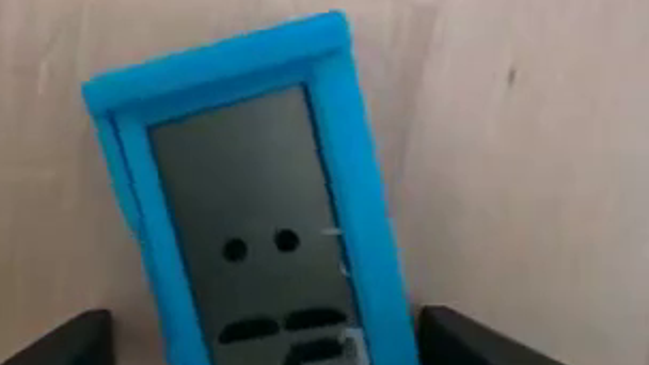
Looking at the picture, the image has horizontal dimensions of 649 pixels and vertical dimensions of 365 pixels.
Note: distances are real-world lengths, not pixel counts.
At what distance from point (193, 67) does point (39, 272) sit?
3.9 cm

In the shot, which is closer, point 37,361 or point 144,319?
point 37,361

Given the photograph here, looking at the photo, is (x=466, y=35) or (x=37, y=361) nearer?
(x=37, y=361)

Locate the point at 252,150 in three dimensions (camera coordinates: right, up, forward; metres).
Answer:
(-0.010, 0.004, 0.092)

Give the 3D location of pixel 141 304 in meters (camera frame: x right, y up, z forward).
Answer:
(-0.027, -0.018, 0.101)

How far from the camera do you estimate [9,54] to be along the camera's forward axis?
0.305 ft

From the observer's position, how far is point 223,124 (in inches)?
3.58

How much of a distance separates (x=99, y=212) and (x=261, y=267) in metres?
0.026

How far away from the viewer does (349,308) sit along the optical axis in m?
0.096

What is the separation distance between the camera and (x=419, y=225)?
10.7 centimetres

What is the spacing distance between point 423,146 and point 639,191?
0.111 feet

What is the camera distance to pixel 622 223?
0.113 m

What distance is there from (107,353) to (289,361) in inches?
1.03

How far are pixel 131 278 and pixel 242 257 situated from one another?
0.063 ft

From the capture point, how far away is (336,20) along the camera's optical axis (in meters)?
0.088

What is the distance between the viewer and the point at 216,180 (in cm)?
9.1

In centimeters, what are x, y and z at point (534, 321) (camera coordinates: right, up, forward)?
(3.2, -2.2, 11.3)

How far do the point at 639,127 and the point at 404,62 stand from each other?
37mm

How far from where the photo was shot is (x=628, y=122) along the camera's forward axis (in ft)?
0.365

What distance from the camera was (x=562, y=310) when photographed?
11.3 cm
